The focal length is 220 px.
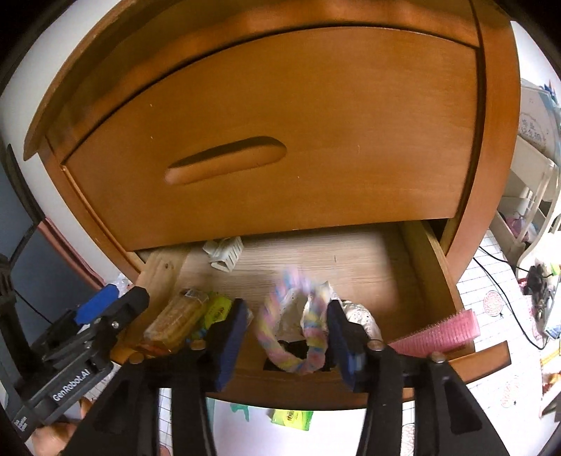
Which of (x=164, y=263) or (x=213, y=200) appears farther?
(x=164, y=263)

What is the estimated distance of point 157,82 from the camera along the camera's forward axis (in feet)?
0.302

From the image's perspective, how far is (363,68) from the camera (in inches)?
3.31

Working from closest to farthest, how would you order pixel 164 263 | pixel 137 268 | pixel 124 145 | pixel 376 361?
pixel 376 361, pixel 124 145, pixel 137 268, pixel 164 263

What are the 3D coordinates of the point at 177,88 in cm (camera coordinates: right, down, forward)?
(-6.8, -10.1, 9.8)

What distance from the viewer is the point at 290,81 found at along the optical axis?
97mm

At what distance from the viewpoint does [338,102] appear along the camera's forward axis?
0.339 ft

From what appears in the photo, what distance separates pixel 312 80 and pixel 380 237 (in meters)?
0.244

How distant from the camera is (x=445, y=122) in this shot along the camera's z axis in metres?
0.095

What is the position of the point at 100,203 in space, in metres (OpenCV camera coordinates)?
(-0.205, -0.048, 0.173)

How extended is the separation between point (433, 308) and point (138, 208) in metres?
0.319

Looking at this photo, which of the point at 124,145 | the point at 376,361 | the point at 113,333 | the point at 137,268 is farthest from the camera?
the point at 137,268

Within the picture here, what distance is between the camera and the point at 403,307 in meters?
0.214

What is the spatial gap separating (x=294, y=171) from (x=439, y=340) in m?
0.161

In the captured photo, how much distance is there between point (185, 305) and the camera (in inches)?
8.32

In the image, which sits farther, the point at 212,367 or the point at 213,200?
the point at 213,200

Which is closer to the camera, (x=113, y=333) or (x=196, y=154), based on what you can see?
(x=113, y=333)

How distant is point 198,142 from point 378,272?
243mm

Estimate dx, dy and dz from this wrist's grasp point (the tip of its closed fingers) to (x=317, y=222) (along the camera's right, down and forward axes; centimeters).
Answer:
(2.7, -5.7, 4.7)

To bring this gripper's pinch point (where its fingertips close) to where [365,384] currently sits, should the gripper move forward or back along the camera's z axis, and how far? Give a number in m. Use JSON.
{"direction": "back", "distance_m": 0.065}

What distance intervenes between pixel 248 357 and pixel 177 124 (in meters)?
0.232

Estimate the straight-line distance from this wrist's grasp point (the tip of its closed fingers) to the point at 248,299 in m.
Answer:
0.153

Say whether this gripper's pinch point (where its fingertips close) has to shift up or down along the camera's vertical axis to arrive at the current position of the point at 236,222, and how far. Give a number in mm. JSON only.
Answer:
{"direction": "up", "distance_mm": 57}

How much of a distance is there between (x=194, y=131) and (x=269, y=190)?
0.071 meters

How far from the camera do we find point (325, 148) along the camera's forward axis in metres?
0.128

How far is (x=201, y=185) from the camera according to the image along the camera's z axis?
0.158m

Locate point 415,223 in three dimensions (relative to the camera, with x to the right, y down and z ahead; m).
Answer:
(0.157, -0.027, 0.222)
